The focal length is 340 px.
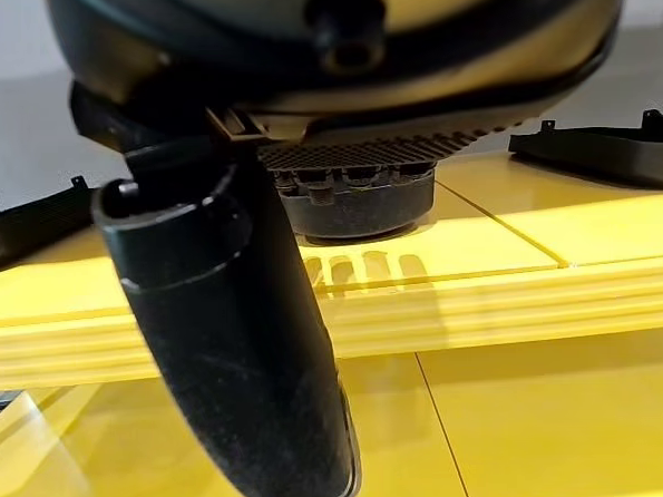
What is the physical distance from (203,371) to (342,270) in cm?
16.2

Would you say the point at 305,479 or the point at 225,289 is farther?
the point at 305,479

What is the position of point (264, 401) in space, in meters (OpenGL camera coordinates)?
(-0.015, -0.033, -0.073)

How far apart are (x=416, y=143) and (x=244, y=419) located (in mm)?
71

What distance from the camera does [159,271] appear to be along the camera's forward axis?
0.189ft

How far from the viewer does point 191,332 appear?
0.063 m

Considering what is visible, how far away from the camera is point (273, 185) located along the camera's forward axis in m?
0.069

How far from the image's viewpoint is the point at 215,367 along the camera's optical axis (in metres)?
0.066

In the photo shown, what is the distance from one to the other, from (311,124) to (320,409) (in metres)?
0.066

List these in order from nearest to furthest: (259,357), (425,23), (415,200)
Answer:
(425,23)
(259,357)
(415,200)

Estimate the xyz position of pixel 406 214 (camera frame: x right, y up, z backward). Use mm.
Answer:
(56, 26, -255)

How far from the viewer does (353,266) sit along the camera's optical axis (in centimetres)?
22.9

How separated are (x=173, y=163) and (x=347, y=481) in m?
0.099

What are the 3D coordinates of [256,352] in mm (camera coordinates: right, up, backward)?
(-15, -21, -67)

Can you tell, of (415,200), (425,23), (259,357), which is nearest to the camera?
(425,23)

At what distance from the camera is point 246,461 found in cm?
8.0

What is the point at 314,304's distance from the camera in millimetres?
82

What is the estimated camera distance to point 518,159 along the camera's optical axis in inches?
18.25

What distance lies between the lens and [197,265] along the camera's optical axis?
0.057 meters

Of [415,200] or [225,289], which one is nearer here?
[225,289]

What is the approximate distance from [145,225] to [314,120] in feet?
0.111

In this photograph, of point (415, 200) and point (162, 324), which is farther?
point (415, 200)
